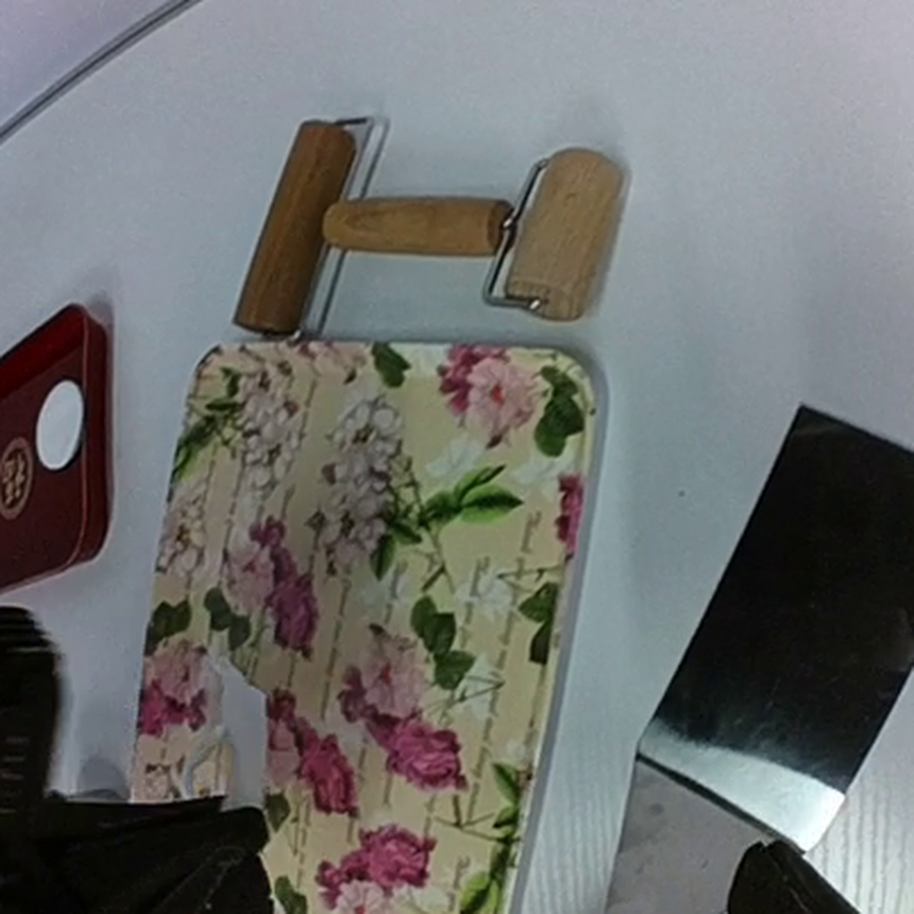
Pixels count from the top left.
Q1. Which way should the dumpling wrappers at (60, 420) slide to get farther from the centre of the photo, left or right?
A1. Left.

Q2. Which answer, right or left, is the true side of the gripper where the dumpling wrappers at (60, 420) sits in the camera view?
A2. Left.

